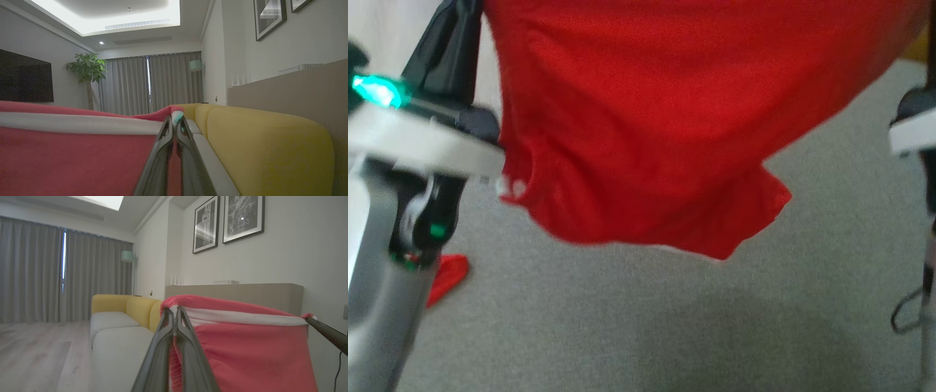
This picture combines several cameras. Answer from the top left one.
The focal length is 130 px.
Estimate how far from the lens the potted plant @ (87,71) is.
~2.91 m

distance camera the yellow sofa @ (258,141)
~0.53 m

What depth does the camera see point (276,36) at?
~1.15 m

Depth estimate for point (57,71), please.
~2.52 m

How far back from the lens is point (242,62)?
~1.72 m

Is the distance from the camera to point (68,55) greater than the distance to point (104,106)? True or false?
false

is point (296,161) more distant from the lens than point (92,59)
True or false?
false

